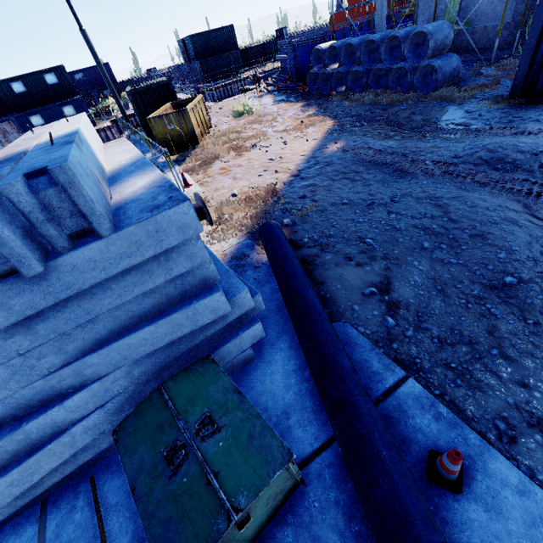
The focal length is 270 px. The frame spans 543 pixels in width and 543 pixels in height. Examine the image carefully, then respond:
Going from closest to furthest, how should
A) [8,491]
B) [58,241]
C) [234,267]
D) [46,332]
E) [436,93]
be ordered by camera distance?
[58,241], [46,332], [8,491], [234,267], [436,93]

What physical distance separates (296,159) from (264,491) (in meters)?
8.83

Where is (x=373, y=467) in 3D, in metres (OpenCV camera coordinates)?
(0.83, 1.58, 2.20)

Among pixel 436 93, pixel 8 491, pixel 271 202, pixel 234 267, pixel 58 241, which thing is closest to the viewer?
pixel 58 241

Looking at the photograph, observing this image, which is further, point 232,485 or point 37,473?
point 37,473

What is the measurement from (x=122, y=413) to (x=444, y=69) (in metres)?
14.7

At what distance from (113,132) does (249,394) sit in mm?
31274

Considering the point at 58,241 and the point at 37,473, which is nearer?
the point at 58,241

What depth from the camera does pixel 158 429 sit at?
237 centimetres

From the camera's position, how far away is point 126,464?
2.26 metres

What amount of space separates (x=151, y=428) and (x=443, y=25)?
15652 millimetres

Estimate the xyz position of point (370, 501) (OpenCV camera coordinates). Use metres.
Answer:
(0.76, 1.77, 2.10)

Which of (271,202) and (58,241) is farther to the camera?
(271,202)

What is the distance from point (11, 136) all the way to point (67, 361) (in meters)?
33.9

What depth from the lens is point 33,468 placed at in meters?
2.47

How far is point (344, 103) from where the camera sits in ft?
43.5

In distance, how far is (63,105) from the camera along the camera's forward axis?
83.5ft

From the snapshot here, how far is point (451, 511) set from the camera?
7.39 feet

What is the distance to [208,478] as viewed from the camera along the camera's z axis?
200 cm

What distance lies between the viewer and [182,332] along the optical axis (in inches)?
106

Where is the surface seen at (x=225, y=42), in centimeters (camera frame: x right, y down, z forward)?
(-595, -2942, 3494)

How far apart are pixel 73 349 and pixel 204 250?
1376 mm

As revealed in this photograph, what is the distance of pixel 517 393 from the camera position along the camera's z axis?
280cm
